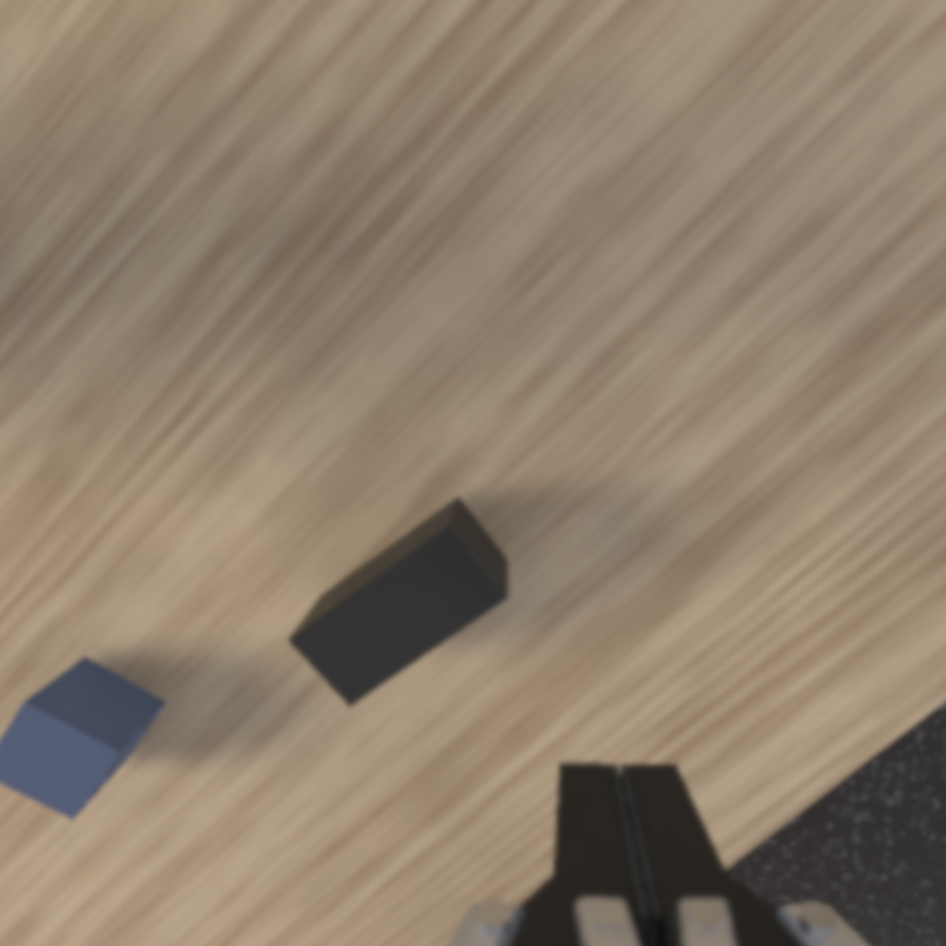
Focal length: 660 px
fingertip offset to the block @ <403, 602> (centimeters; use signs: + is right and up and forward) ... (-5.1, 1.8, 6.2)
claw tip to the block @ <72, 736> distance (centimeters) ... 16.5
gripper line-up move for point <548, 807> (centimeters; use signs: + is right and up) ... (-1.0, -8.0)
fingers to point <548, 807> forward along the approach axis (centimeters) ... 9.9
